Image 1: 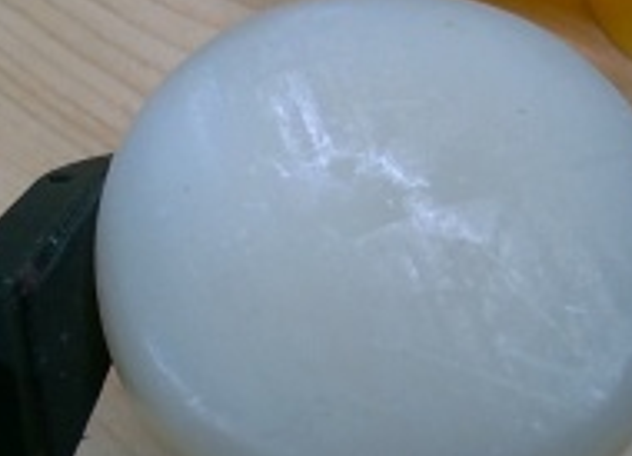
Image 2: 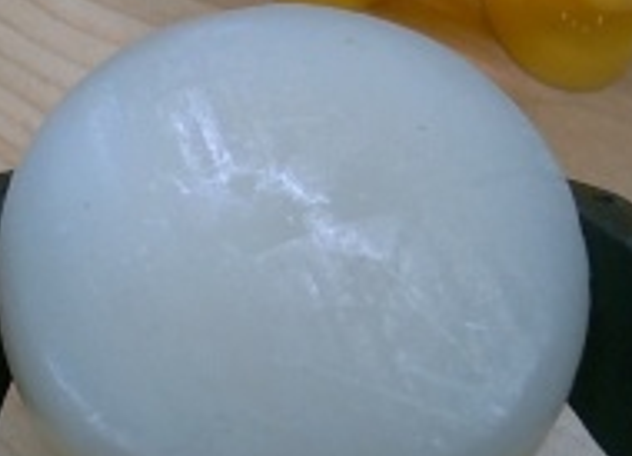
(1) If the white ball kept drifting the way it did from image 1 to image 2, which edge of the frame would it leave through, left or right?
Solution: Left.
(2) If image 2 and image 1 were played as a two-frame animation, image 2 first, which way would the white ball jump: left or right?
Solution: Right.
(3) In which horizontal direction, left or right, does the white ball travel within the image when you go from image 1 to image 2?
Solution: Left.
